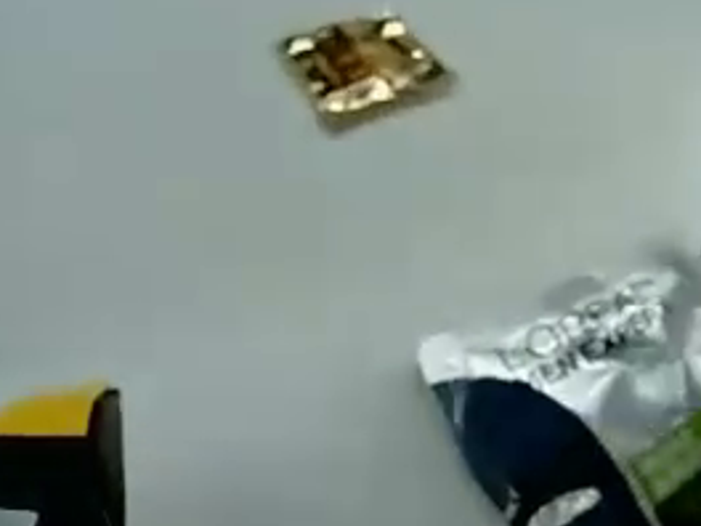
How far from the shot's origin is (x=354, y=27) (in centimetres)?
25.2

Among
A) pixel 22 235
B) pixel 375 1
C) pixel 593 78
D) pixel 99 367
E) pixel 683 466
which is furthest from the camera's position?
pixel 375 1

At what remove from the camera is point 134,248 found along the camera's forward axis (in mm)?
191

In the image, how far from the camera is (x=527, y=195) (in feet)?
0.67

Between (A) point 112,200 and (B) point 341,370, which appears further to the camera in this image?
(A) point 112,200

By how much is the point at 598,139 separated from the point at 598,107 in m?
0.02

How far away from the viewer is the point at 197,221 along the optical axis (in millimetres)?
197

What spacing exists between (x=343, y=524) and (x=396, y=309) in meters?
0.07

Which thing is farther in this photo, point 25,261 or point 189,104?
point 189,104

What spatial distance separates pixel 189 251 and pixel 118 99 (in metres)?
0.09

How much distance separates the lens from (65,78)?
0.766 ft

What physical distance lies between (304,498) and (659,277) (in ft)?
0.47

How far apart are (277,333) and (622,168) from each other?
15.2cm

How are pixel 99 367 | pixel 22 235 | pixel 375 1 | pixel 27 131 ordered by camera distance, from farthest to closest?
pixel 375 1 → pixel 27 131 → pixel 22 235 → pixel 99 367

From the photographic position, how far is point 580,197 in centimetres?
20.4

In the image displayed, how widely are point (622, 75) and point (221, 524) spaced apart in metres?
0.26

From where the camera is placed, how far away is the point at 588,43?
25.3 cm

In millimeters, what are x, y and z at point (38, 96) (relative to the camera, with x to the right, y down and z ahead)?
(-149, -69, 228)

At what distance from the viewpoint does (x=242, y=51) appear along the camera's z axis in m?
0.24

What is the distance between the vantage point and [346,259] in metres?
0.19

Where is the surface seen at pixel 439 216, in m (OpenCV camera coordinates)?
(0.032, -0.016, 0.200)

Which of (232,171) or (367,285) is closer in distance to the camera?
(367,285)

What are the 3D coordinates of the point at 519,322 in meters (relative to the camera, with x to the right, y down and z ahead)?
(0.054, 0.021, 0.179)
